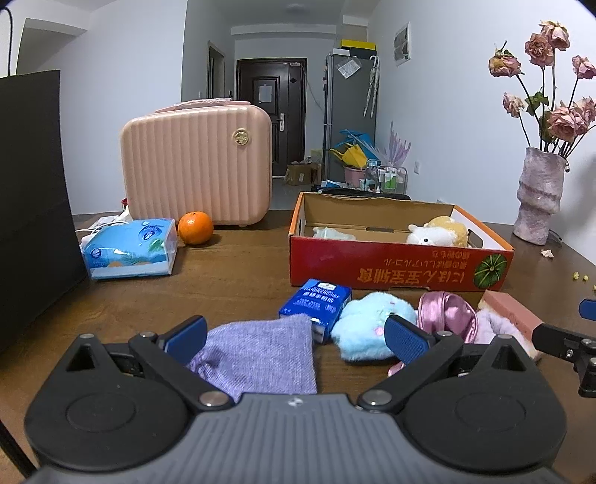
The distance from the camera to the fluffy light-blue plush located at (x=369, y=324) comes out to 9.4 in.
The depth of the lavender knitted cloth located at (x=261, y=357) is 7.9 in.
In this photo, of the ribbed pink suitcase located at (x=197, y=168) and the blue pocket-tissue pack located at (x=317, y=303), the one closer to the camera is the blue pocket-tissue pack.
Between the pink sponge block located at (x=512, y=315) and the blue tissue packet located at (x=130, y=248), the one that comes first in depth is the pink sponge block.
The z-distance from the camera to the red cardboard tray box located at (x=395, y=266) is 13.1 in.
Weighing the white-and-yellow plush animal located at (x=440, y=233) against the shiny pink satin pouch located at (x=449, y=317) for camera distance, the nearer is the shiny pink satin pouch.
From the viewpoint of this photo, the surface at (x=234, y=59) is 149.3 in away.
